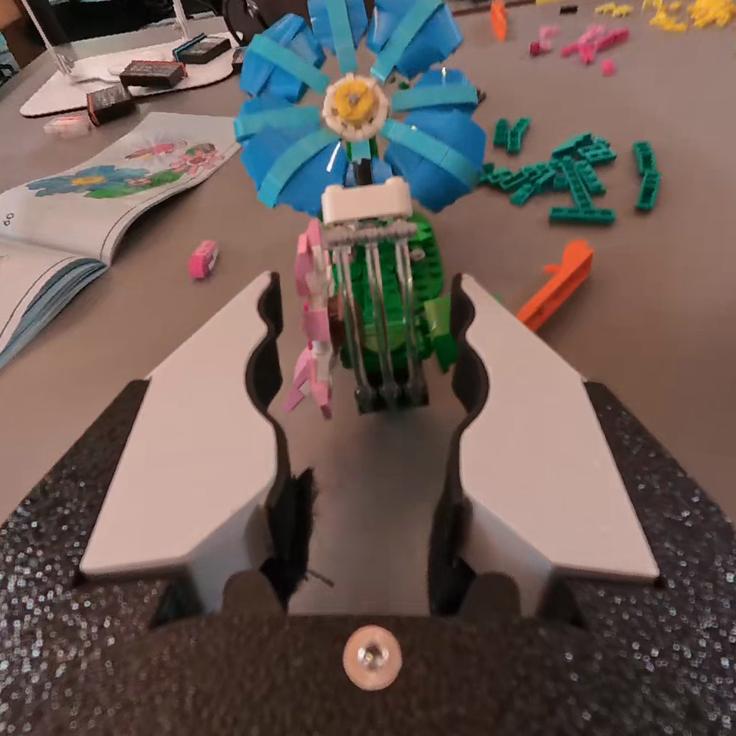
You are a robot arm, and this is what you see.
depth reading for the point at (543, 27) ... 0.430 m
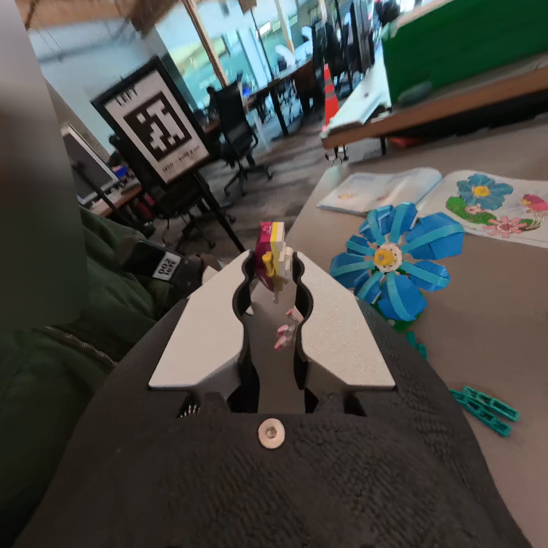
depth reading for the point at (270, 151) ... 3.797 m
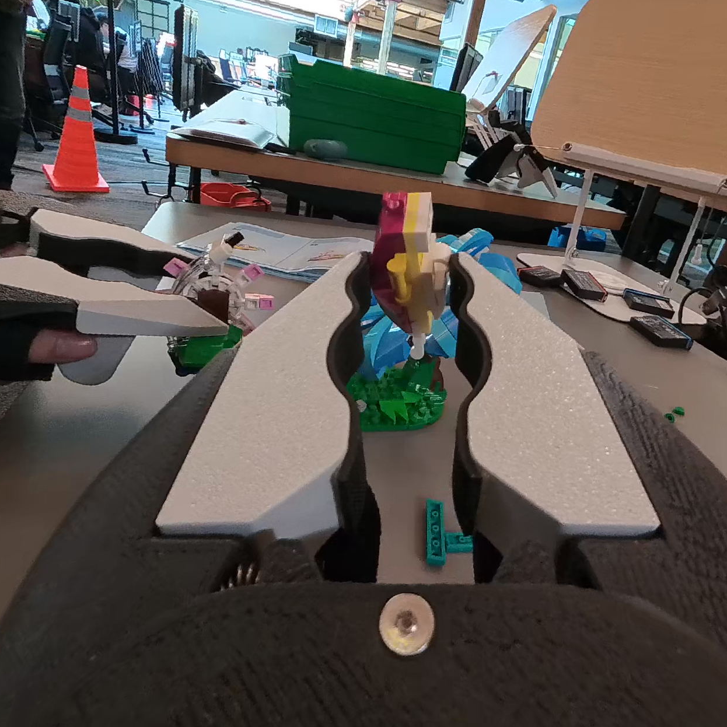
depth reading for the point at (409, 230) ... 0.118 m
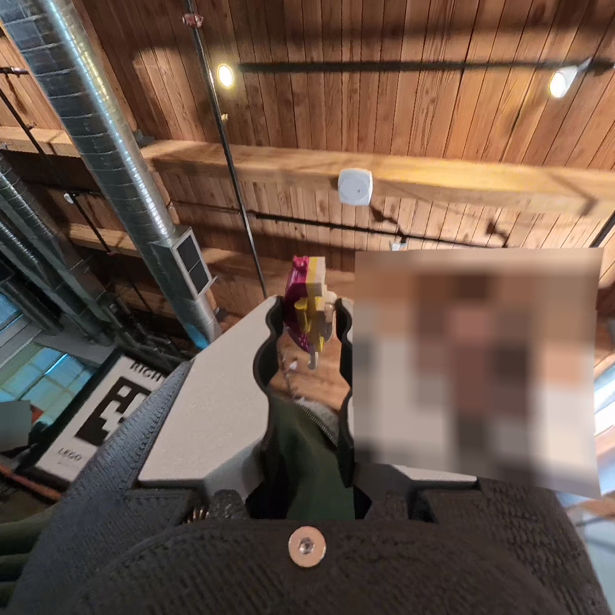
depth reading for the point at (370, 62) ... 2.113 m
